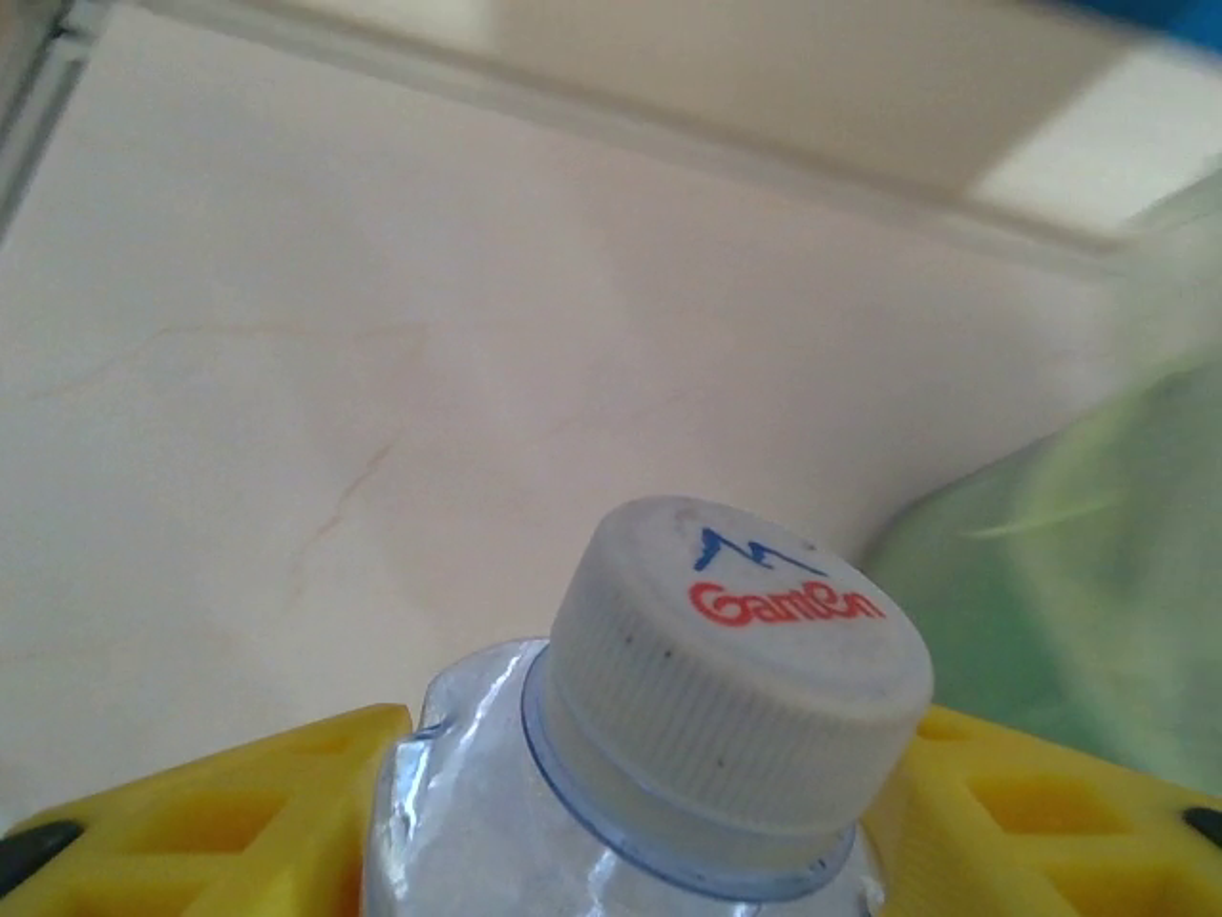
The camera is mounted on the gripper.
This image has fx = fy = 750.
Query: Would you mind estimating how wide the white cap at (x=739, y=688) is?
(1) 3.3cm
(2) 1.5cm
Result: 1
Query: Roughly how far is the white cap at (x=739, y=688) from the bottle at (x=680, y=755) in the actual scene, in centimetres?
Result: 0.8cm
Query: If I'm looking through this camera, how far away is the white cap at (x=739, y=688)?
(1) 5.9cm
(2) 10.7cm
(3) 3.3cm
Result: 1
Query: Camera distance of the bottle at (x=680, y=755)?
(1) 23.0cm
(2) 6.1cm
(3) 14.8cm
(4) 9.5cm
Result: 2
